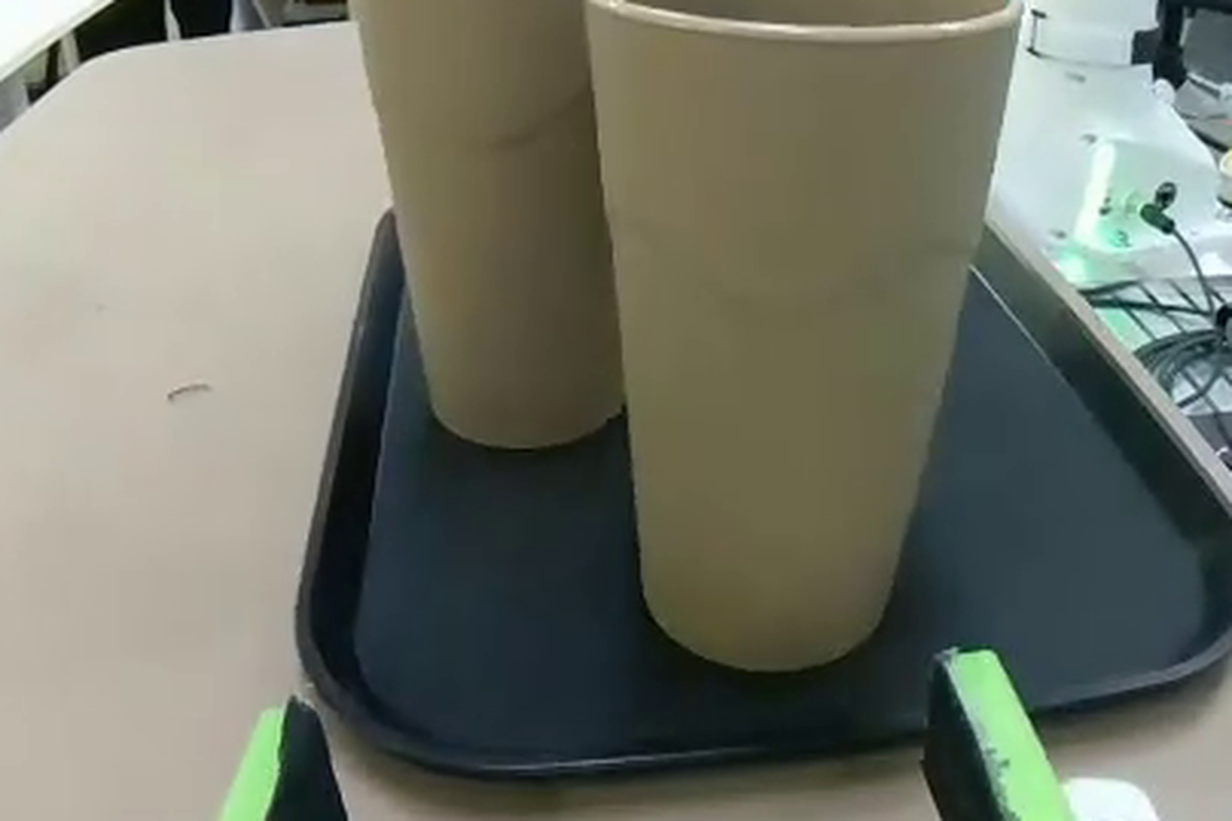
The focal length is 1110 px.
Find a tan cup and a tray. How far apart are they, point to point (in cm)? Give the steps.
Tan cup: pixel (797, 96), depth: about 17.5 cm
Tray: pixel (480, 636), depth: about 27.9 cm
Gap across the image: about 12.7 cm
Depth gap = 27.9 - 17.5 = 10.4 cm
Straight-line distance = sqrt(gap across the image^2 + depth gap^2) = sqrt(12.7^2 + 10.4^2) = 16.4 cm
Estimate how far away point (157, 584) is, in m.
0.30
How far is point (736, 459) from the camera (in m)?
0.23
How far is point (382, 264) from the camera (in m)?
0.45
